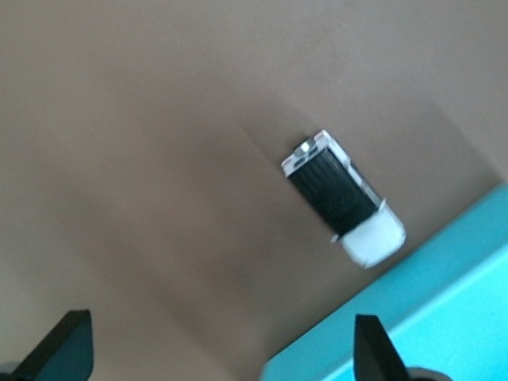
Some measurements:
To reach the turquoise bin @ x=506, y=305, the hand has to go right.
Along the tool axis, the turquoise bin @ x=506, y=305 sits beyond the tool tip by 9.7 in.
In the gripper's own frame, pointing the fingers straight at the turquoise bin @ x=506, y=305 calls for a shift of 9.9 in to the right and 4.2 in down.
